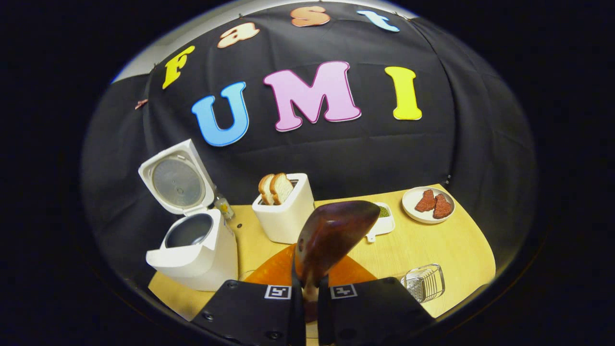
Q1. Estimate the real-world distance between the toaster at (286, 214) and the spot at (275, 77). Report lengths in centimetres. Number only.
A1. 58.2

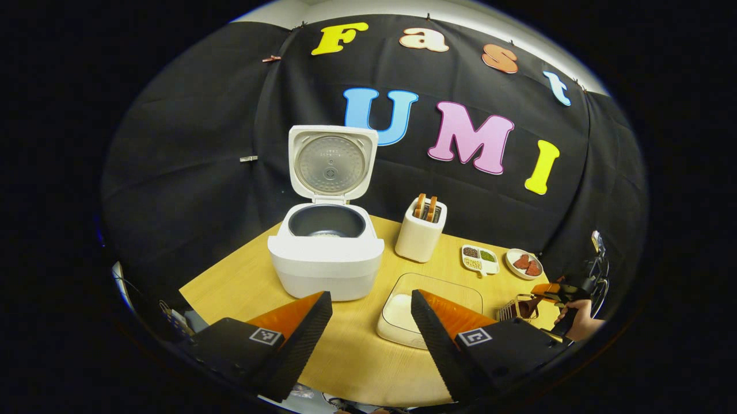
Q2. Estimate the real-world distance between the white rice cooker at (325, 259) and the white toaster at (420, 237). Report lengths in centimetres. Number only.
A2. 32.6

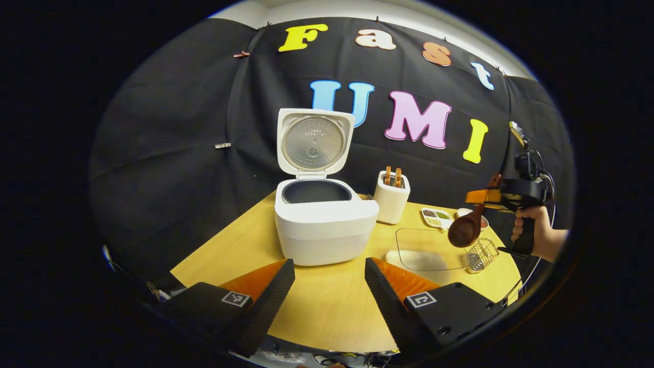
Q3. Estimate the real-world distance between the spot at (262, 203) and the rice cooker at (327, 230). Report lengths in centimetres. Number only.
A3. 44.2

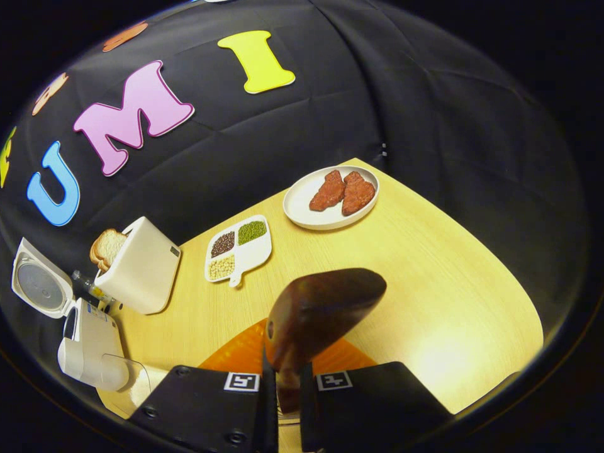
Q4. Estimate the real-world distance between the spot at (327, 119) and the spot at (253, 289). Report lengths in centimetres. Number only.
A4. 59.8

